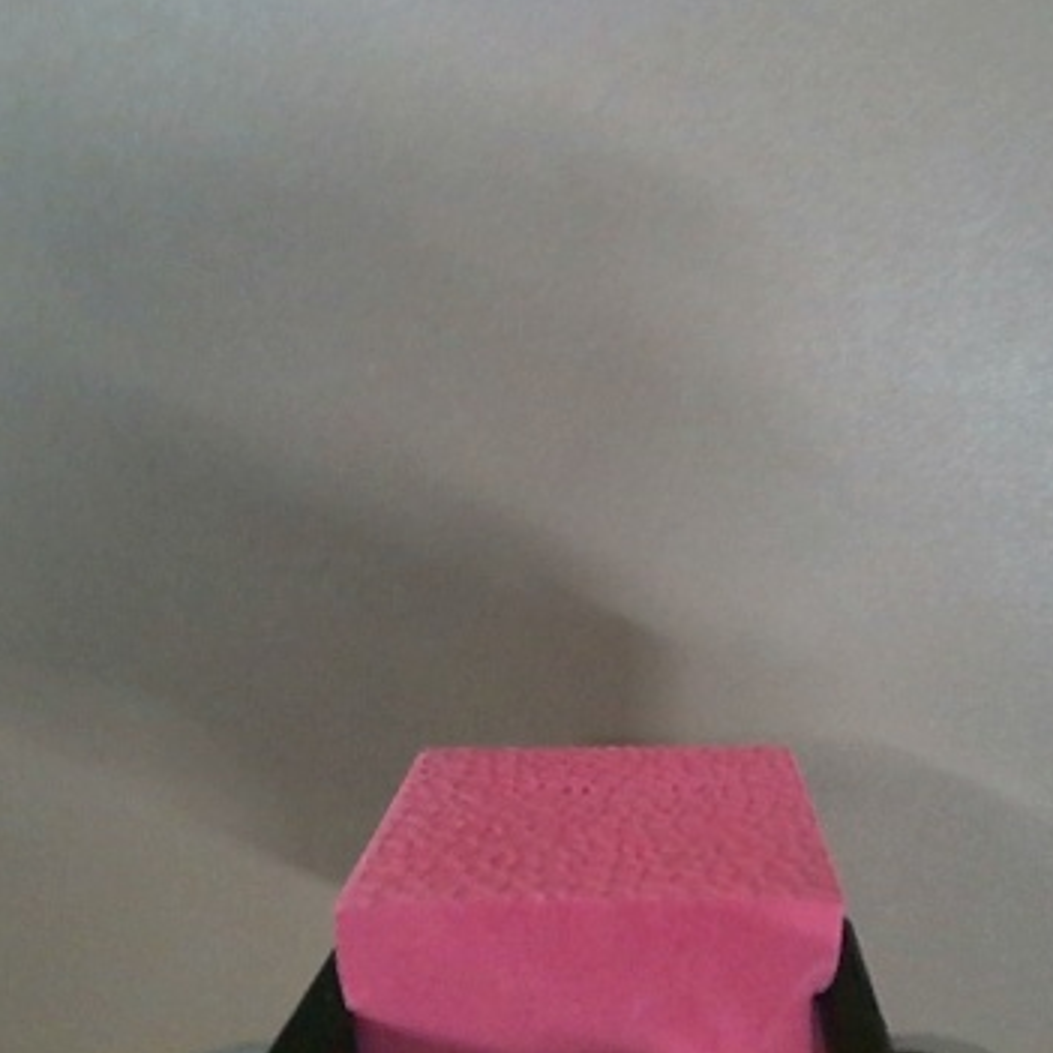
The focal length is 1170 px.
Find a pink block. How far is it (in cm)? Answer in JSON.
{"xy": [586, 937], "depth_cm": 13.0}
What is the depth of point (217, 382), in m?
0.224
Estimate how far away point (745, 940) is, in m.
0.131
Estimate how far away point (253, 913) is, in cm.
24.6
